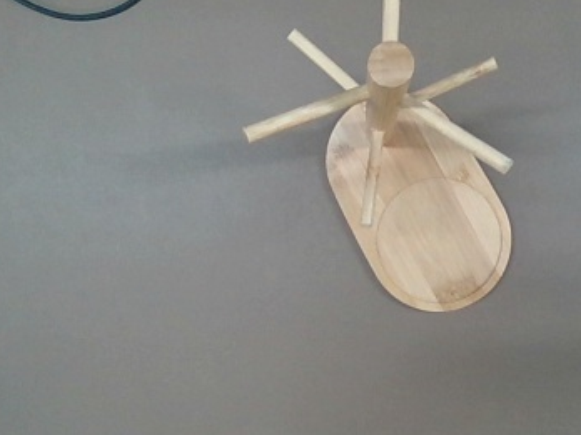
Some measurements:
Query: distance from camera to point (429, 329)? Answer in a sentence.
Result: I'd estimate 61.6 cm.
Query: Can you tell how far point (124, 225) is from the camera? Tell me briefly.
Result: About 64.6 cm from the camera.
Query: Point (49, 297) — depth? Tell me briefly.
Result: 65.4 cm from the camera.
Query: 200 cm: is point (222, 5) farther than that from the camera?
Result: no
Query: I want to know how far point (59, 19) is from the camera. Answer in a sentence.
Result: The depth is 65.3 cm.
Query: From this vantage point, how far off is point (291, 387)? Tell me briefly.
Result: 63.0 cm or so.
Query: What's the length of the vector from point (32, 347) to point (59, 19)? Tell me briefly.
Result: Looks like 31.9 cm.
